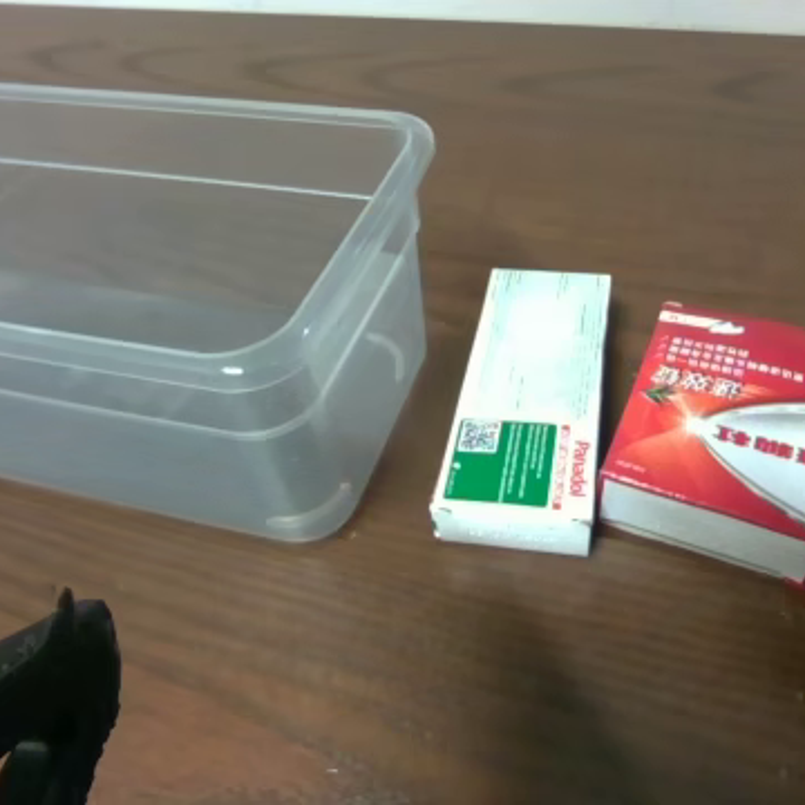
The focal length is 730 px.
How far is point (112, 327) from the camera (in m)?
0.340
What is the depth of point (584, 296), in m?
0.293
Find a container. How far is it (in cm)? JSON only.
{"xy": [95, 278], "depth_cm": 36.3}
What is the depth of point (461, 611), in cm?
23.2
